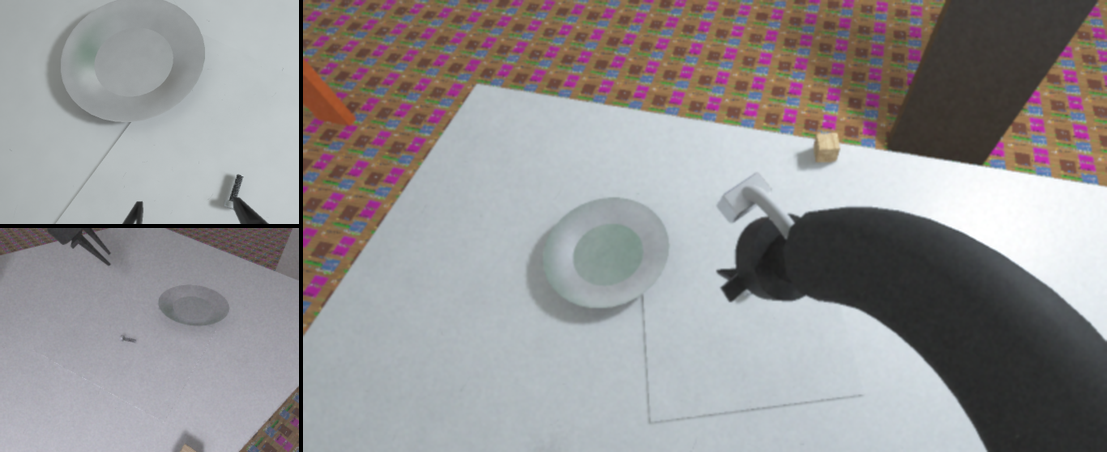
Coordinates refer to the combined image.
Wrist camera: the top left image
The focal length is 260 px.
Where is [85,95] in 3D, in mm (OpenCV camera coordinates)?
(-82, -20, 340)

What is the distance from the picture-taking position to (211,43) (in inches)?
14.27

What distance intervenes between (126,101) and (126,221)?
244 mm

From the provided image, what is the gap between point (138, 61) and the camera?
14.27 inches

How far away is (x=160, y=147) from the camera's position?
1.023 feet

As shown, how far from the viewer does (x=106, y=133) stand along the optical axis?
0.332 meters

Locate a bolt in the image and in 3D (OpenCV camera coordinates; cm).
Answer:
(234, 191), at (9.3, 8.7, 26.9)

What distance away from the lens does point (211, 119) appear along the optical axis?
1.041 feet

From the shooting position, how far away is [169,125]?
1.056 feet

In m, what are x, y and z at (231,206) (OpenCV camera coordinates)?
(0.086, 0.100, 0.258)

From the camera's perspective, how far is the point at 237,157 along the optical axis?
11.55 inches

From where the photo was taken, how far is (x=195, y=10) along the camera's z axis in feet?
1.286

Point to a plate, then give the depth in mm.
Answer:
[132, 59], 365 mm

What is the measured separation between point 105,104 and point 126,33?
117 mm
